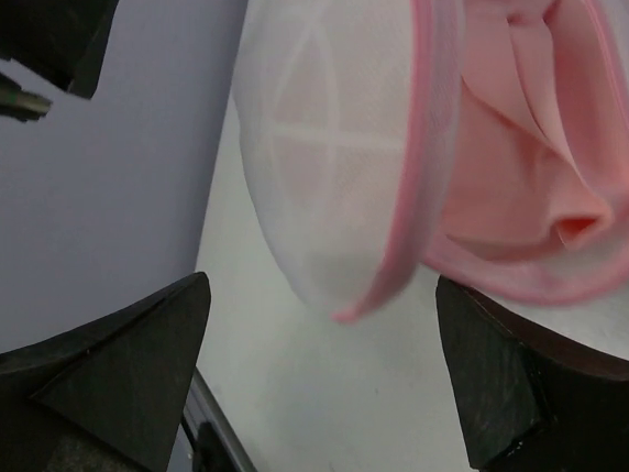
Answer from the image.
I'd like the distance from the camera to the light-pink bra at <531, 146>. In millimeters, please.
approximately 210 millimeters
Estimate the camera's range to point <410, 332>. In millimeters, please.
approximately 274 millimeters
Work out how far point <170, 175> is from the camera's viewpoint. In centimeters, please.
approximately 65 centimeters
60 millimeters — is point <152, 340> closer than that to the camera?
no
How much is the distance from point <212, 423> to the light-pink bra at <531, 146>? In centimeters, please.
approximately 46 centimeters
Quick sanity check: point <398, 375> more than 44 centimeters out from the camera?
no
